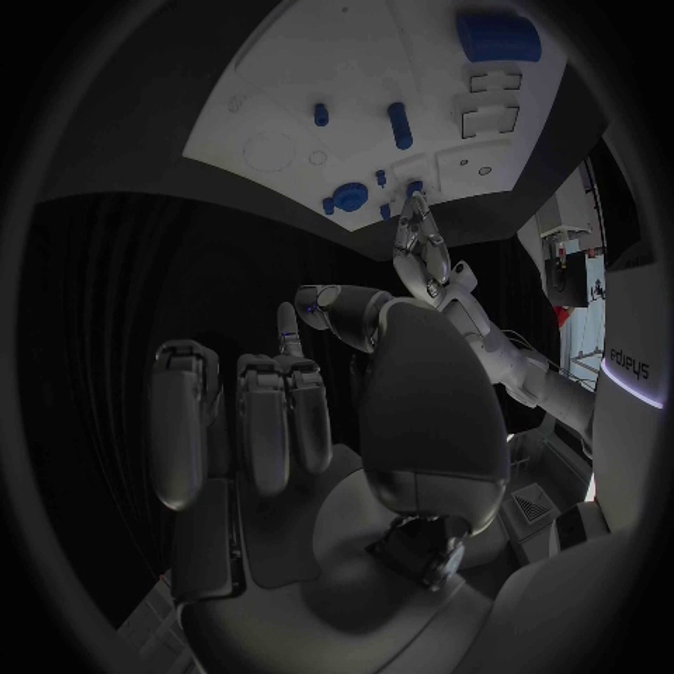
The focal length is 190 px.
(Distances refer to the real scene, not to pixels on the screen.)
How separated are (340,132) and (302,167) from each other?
8.1 centimetres

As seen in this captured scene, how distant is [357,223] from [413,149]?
23.2 centimetres

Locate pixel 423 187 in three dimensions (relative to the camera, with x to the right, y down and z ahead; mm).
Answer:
(155, -205, 262)

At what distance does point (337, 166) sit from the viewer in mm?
221

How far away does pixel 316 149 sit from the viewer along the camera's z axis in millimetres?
186

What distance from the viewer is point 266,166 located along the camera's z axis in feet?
0.64

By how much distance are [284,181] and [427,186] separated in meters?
0.24

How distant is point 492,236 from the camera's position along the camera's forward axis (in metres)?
0.50

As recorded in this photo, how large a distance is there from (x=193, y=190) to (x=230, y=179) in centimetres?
6.0

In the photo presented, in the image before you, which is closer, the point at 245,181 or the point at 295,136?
the point at 295,136

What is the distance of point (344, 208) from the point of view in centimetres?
29.9

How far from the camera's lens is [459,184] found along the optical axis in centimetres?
24.5

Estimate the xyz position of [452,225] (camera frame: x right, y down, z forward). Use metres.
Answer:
(0.343, -0.255, 0.438)

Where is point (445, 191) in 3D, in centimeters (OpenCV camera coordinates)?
(21.0, -21.6, 27.3)

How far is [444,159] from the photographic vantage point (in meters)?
0.19

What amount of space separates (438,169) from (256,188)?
0.900 ft

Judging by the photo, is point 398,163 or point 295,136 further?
point 398,163

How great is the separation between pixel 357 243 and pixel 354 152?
37.8 centimetres

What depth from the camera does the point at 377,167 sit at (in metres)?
0.23

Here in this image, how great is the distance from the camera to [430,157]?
20.0 cm
